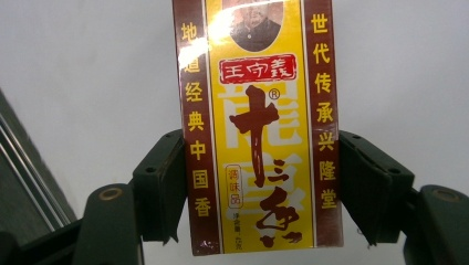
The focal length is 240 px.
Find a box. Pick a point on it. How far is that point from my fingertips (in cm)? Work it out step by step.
Where the fingertips would meet: pixel (255, 148), depth ~ 11.4 cm
Box: pixel (256, 61), depth ~ 8.1 cm
Forward = object depth - fingertip depth = 8.1 - 11.4 = -3.3 cm
Right of the fingertips ~ -0.2 cm
Down from the fingertips ~ -3.1 cm
Total distance = sqrt(forward**2 + right**2 + down**2) = sqrt((-3.3)**2 + (-0.2)**2 + (-3.1)**2) = 4.5 cm
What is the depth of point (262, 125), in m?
0.081
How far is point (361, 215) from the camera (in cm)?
7.1
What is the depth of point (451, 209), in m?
0.052
